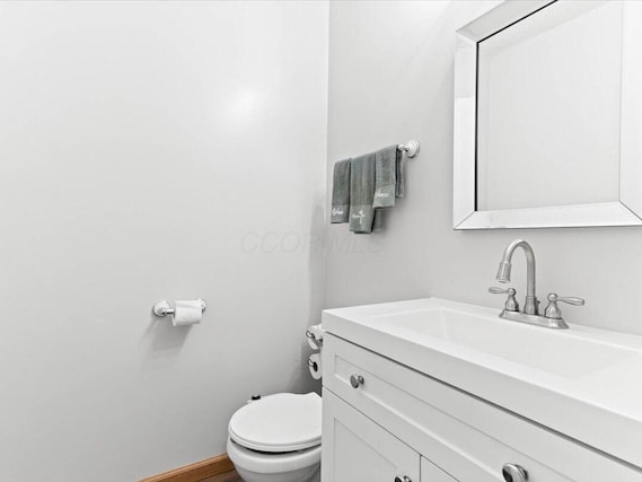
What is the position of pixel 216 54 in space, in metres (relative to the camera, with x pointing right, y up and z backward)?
(-0.49, 0.87, -1.67)

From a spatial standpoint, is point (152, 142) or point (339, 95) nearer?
point (152, 142)

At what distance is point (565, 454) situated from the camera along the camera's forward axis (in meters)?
0.52

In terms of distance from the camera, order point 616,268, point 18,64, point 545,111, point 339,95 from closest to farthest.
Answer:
point 616,268 < point 545,111 < point 18,64 < point 339,95

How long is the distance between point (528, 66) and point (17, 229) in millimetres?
1791

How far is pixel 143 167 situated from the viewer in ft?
4.94

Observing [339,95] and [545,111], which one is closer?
[545,111]

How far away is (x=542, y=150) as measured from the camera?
1066 millimetres

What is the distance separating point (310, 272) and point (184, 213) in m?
0.73

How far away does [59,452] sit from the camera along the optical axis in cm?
136

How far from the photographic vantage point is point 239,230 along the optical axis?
1739 mm

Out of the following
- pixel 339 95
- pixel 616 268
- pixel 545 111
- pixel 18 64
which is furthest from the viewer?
pixel 339 95

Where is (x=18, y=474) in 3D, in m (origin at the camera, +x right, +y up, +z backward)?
(-1.10, -0.85, -1.29)

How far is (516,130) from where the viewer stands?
3.72ft

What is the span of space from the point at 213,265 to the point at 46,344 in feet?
2.25

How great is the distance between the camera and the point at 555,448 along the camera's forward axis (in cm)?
53

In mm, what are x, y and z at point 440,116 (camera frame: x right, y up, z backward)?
(441, 459, -1351)

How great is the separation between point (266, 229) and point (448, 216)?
89 cm

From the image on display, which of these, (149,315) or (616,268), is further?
(149,315)

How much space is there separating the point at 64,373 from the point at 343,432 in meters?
1.10

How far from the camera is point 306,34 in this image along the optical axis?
1.94 m

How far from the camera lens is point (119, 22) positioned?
1.46 m

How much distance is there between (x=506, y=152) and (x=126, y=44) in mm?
1515
